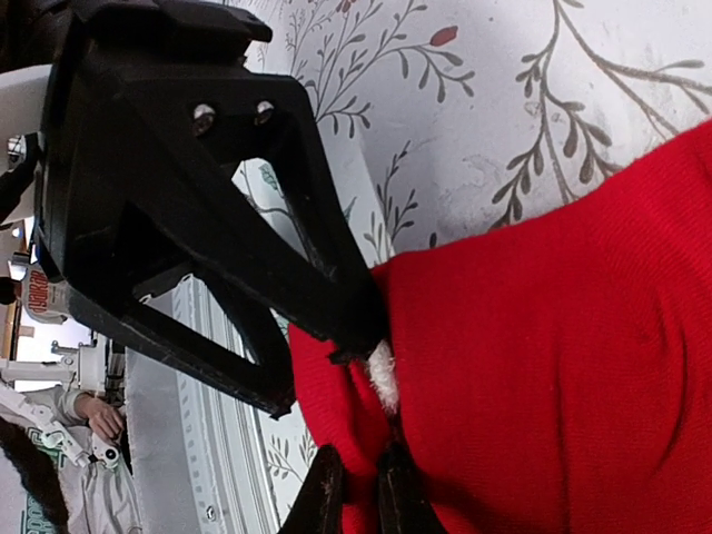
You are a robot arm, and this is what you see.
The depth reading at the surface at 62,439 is 0.661 metres.
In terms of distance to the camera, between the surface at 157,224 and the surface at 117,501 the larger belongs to the surface at 117,501.
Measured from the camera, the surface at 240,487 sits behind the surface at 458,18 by 0.070 metres.
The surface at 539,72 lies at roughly 0.079 metres from the camera.
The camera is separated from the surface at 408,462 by 0.076 metres.
